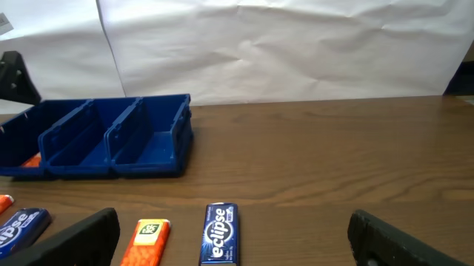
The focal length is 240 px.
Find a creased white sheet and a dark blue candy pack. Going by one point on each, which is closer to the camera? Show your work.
Creased white sheet: pixel (246, 51), depth ≈ 53.5 cm
Dark blue candy pack: pixel (219, 246), depth ≈ 24.4 cm
Compare the depths: 24.4 < 53.5
Closer to the camera: dark blue candy pack
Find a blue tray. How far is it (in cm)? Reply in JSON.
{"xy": [124, 136], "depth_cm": 38.0}
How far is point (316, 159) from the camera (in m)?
0.403
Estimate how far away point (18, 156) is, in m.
0.404
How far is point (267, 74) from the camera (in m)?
0.564
